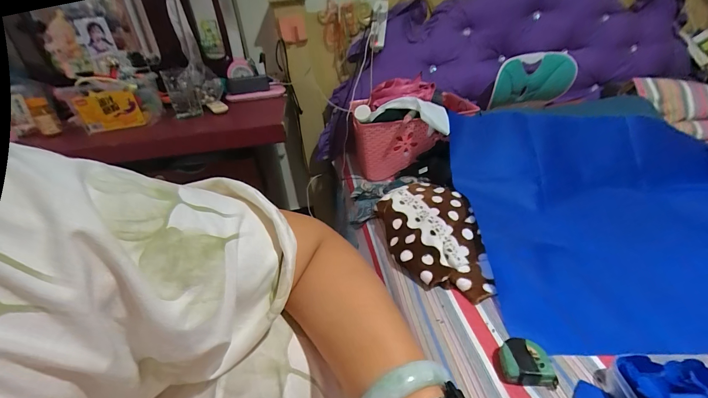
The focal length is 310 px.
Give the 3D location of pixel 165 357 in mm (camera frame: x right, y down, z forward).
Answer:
(-113, 95, 186)

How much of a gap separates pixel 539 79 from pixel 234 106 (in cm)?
114.3

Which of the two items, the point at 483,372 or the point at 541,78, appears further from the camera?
the point at 541,78

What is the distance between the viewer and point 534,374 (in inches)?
17.65

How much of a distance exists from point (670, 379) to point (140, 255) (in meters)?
0.64

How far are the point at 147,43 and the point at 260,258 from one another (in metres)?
1.27

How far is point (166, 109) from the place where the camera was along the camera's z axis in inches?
40.10

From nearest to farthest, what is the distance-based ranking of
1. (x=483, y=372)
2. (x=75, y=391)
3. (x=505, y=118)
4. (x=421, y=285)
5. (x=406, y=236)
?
(x=75, y=391) → (x=483, y=372) → (x=421, y=285) → (x=406, y=236) → (x=505, y=118)

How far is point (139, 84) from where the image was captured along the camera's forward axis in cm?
84.3

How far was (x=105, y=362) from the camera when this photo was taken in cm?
15.4

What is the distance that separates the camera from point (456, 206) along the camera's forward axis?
0.78 m

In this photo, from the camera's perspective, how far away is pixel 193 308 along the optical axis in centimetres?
18.2

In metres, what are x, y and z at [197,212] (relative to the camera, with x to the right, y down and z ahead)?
(-0.098, 0.008, 0.194)

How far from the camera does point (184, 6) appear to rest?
3.299ft

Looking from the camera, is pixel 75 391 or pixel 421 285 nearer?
pixel 75 391

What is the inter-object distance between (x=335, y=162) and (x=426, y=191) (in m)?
0.55

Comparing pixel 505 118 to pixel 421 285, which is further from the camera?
pixel 505 118

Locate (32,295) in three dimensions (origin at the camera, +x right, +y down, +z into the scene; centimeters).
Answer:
(-13.2, 4.0, 12.8)

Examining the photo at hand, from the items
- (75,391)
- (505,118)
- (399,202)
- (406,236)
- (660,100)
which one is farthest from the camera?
(660,100)

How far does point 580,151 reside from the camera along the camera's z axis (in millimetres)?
920

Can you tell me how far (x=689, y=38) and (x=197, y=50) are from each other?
6.539 feet

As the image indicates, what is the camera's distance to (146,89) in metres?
0.85

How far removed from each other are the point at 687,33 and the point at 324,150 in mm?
1652
